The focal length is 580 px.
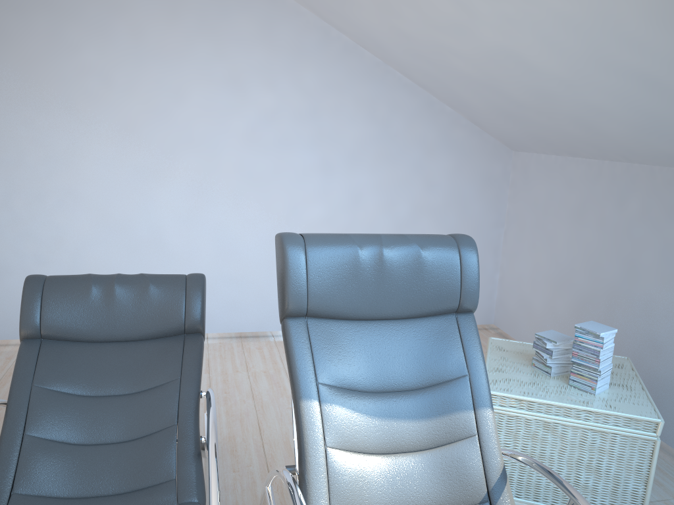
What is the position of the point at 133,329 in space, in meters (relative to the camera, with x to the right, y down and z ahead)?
(-0.85, 0.32, 2.44)

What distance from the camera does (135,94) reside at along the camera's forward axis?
3.95 metres

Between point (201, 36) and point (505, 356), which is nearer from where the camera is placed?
point (505, 356)

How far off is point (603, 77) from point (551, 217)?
1.74 meters

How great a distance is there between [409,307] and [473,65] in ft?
5.97

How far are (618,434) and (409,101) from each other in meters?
2.78

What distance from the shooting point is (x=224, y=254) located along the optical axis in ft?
14.2

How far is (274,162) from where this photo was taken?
426 cm

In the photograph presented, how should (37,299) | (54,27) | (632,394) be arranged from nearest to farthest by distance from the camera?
(37,299)
(632,394)
(54,27)

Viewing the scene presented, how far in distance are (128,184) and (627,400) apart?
3.31 meters

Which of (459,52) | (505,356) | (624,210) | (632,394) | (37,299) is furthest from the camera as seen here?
(624,210)

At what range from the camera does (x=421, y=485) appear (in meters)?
1.86

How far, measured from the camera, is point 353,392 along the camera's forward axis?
193cm

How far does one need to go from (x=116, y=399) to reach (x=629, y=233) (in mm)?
2899

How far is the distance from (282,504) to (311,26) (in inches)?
123

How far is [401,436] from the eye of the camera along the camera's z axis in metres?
1.91

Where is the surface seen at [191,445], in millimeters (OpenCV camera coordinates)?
(-522, 695, 2100)

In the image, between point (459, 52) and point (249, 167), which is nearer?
point (459, 52)

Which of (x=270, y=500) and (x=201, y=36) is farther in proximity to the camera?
(x=201, y=36)

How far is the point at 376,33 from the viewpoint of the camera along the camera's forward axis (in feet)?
12.2

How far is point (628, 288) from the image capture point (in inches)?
135

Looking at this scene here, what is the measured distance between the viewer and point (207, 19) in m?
3.94

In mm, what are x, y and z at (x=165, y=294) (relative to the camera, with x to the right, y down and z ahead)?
(-733, 181, 2495)
